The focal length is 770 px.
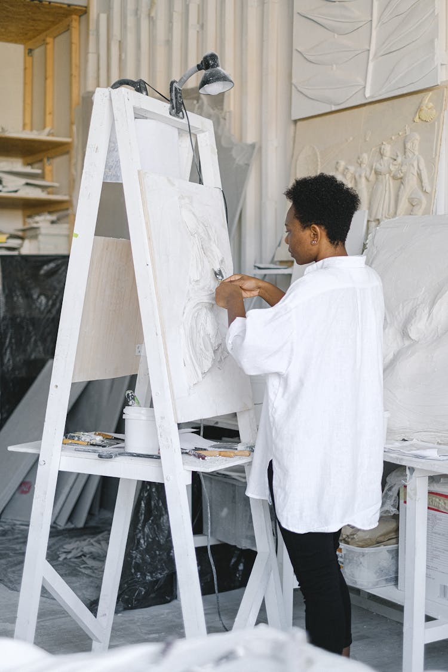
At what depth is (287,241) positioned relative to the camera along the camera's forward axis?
2.12m

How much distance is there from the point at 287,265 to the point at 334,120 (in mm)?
671

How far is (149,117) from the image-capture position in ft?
7.28

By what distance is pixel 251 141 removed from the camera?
3.80m

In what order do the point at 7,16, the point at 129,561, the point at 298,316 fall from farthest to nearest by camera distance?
the point at 7,16, the point at 129,561, the point at 298,316

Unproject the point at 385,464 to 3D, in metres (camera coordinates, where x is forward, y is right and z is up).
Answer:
(2.95, 0.62, -0.49)

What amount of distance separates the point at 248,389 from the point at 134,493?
20.8 inches

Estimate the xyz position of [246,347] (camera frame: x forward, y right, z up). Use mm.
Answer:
(1916, 56, -28)

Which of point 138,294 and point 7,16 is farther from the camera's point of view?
point 7,16

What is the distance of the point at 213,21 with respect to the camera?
13.2ft

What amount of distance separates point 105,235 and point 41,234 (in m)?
0.78

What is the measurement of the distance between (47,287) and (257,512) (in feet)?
9.15

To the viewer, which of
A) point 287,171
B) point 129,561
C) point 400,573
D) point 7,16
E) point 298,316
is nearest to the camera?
point 298,316

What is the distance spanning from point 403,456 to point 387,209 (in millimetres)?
1180

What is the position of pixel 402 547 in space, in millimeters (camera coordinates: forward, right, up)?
(2514, 584, -692)

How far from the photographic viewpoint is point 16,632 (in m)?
2.16

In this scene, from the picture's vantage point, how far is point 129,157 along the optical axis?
2.05m

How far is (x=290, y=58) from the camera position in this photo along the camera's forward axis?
143 inches

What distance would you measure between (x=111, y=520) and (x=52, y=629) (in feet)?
4.85

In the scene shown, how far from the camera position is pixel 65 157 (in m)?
5.29

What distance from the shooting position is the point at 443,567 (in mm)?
2359

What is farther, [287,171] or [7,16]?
[7,16]

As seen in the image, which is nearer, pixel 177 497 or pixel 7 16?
pixel 177 497
